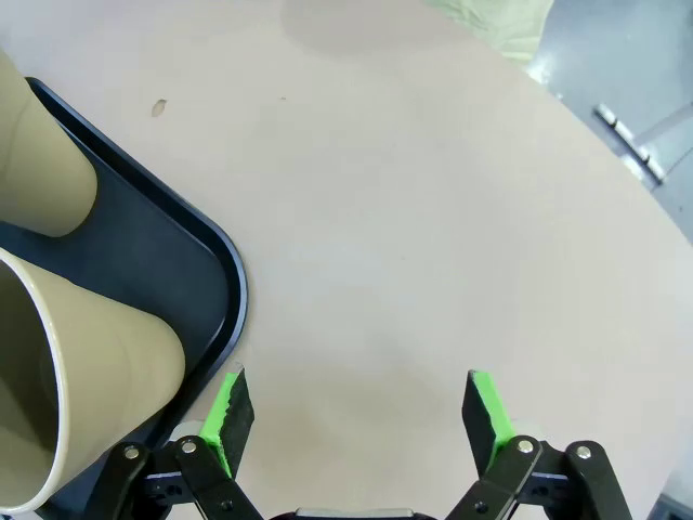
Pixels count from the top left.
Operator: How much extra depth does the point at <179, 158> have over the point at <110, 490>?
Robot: Approx. 7.3 inches.
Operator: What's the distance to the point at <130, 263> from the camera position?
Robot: Approx. 9.3 inches.
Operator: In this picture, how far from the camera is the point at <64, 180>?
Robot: Approx. 7.6 inches.
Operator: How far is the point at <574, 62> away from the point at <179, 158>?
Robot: Approx. 80.6 inches.
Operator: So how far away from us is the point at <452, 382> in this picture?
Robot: Approx. 10.0 inches.
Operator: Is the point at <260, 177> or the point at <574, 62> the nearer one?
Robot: The point at <260, 177>.
